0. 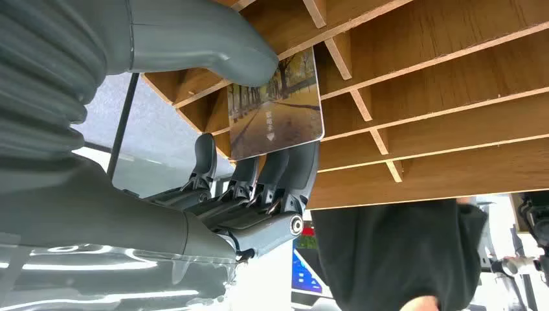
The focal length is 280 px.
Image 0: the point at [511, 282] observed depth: 1.71 metres.
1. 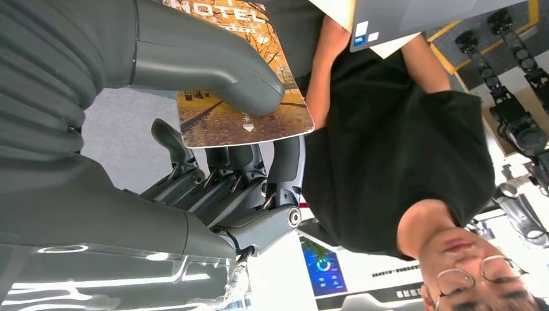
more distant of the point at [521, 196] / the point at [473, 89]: The point at [473, 89].
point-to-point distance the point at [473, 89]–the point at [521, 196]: 1.08 metres.
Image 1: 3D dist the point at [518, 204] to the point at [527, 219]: 0.09 metres.
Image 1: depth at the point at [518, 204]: 1.67 metres.
